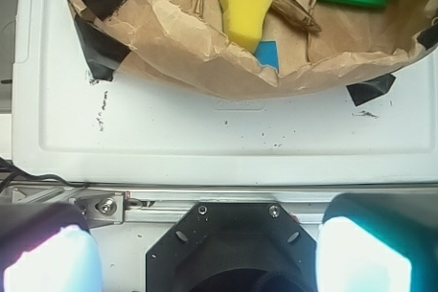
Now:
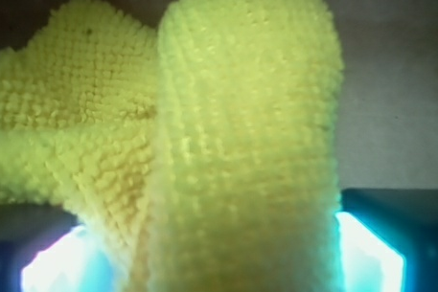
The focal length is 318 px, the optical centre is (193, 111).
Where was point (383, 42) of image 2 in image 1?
out of view
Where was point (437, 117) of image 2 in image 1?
out of view
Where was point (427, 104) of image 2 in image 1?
out of view
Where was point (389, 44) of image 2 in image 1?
out of view
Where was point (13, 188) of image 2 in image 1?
out of view
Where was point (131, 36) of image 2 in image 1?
out of view
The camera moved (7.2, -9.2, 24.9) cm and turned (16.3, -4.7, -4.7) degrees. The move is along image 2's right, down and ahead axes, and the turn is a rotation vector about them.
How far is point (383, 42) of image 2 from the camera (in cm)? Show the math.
In image 1: out of view, so can't triangulate
Depth ≈ 7.0 cm
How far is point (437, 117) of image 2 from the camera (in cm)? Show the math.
In image 1: out of view, so can't triangulate
Depth ≈ 6.8 cm
